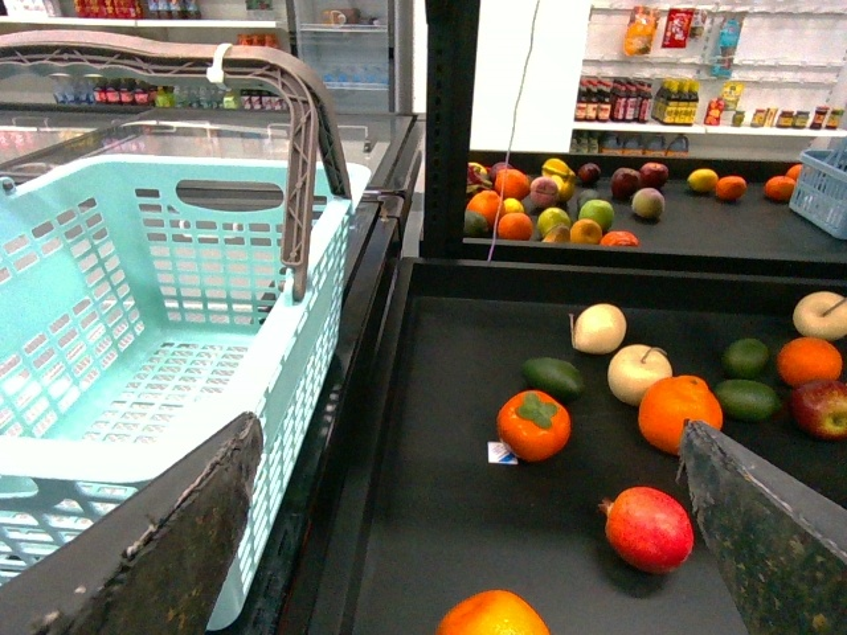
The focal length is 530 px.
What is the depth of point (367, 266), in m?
0.753
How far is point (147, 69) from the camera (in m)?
0.280
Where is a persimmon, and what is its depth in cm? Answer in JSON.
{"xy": [535, 425], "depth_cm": 62.0}
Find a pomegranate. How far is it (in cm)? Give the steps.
Pixel: (650, 528)
Opposite edges: (612, 548), (686, 511)
Apparent span = sqrt((686 - 612)^2 + (548 - 511)^2) = 83 px
True span ≈ 7.9 cm
Distance = focal length * true span / apparent span = 530 * 7.9 / 83 = 50.4 cm
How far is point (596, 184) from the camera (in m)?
1.625
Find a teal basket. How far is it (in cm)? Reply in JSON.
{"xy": [146, 303], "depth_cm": 55.1}
